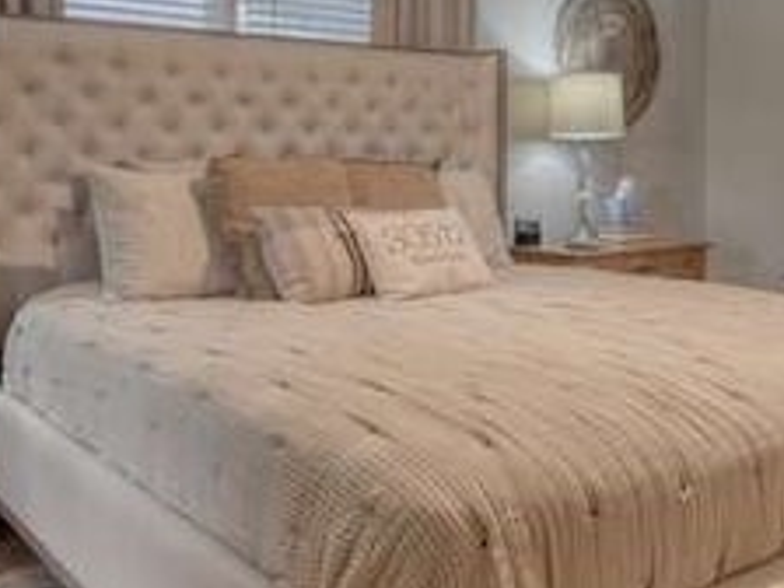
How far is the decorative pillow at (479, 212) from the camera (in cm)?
371.1
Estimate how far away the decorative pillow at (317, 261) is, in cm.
289.8
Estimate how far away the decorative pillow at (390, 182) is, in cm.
337.9
